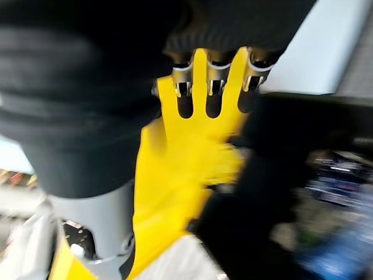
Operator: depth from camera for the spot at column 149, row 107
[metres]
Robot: 0.069 metres
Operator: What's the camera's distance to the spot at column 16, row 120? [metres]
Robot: 0.059 metres
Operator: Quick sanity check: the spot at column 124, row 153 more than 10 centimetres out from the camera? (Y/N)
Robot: N
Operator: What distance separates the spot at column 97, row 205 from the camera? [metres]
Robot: 0.074 metres
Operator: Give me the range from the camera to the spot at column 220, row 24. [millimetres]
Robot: 68 millimetres
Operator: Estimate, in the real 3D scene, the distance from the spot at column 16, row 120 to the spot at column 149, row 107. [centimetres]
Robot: 3.8 centimetres
